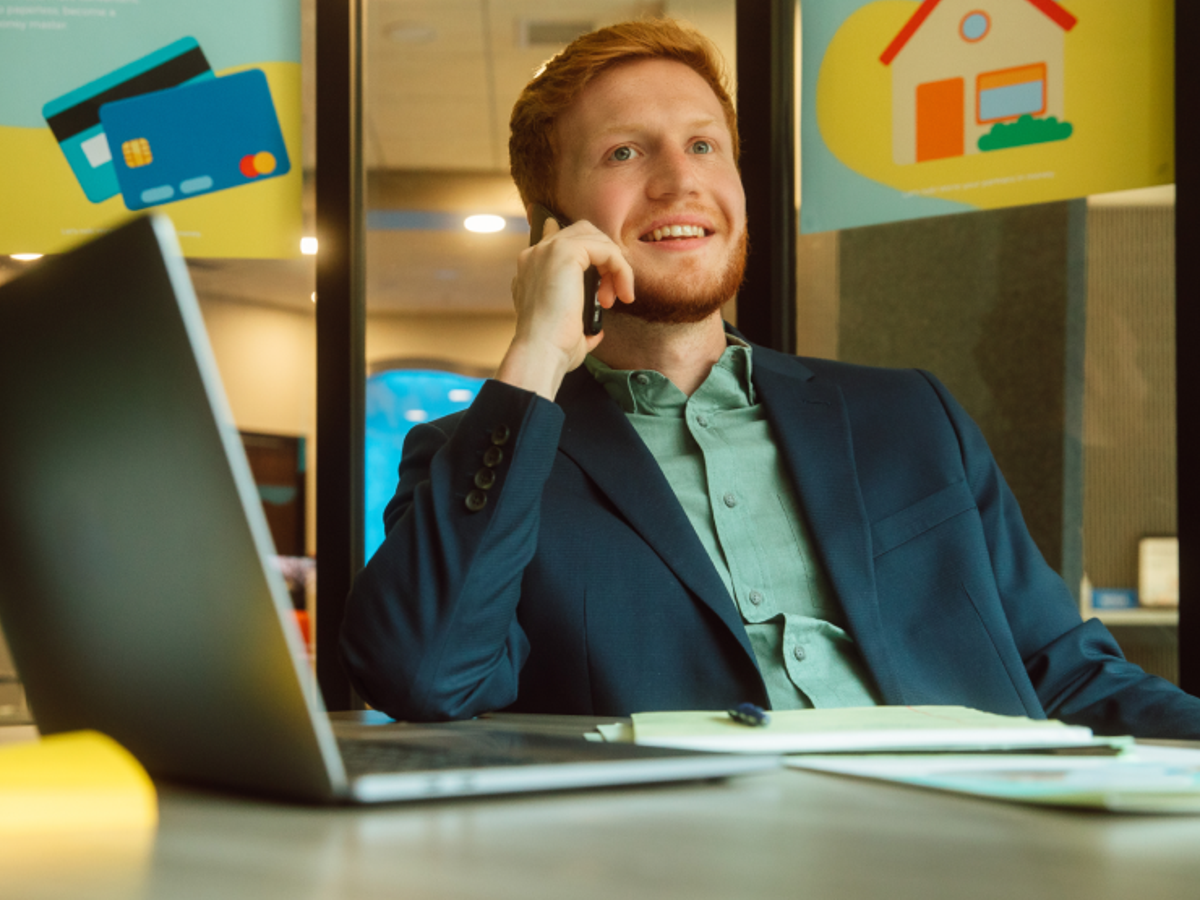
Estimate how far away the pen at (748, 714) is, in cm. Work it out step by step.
Opposite edges: (727, 710), (769, 720)
Actual span parallel to the image plane ≈ 3.2 cm
Span in the image = √((769 − 727)² + (720 − 710)²) = 43 px
Focal length ≈ 1120 px
Distance from the camera = focal length × actual span / span in the image = 1120 × 3.2 / 43 = 83.3 cm
